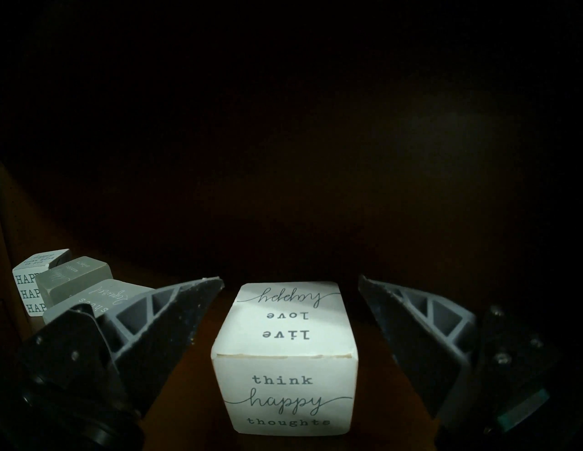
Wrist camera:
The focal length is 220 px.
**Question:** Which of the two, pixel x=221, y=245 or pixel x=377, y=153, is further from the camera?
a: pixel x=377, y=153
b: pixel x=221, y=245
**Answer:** b

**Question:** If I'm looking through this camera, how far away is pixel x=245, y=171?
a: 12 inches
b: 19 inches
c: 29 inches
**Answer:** a

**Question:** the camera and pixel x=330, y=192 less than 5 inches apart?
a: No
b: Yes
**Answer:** a

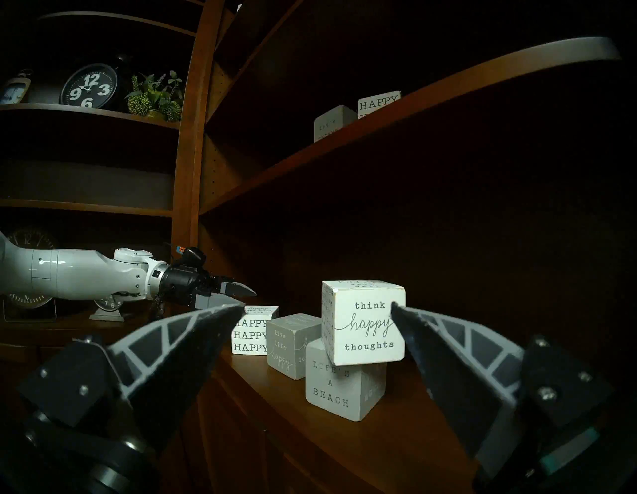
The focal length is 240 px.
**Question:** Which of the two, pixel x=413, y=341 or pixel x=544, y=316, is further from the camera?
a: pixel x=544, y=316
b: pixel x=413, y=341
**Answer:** a

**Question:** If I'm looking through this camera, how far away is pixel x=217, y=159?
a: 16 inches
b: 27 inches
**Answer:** b

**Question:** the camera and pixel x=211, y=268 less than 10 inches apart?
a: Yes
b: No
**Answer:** b

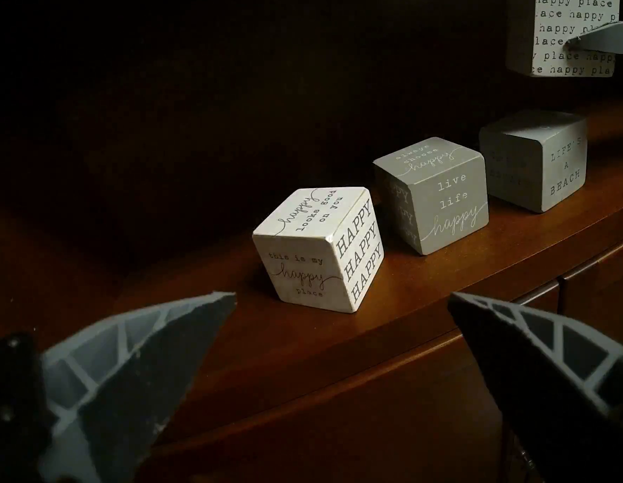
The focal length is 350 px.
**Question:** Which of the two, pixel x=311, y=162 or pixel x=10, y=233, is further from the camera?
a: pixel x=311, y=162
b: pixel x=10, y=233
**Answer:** a

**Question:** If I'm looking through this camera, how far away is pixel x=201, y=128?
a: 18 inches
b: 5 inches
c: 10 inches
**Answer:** a

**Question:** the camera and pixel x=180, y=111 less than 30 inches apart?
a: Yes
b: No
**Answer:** a

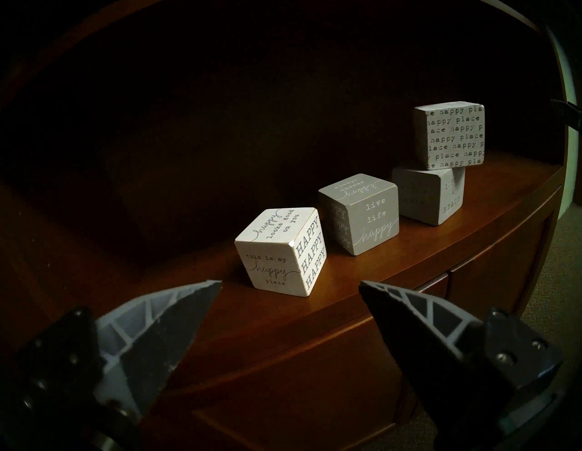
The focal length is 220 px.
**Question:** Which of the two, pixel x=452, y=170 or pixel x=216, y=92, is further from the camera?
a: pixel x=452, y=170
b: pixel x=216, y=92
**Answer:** b

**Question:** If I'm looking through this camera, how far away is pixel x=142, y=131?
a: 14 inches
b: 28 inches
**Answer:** a

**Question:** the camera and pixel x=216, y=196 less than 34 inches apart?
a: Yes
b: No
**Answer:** a

